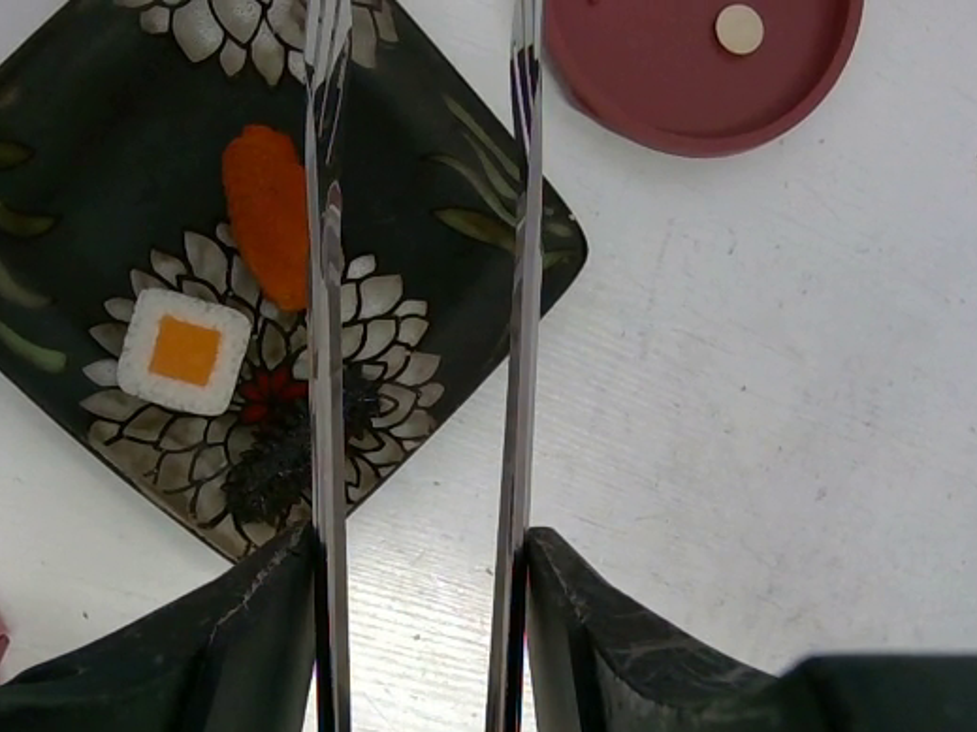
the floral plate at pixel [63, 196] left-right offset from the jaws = 13.6 cm left
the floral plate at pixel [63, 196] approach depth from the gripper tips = 15.9 cm
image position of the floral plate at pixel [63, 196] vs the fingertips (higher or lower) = higher
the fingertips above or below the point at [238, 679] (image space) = above
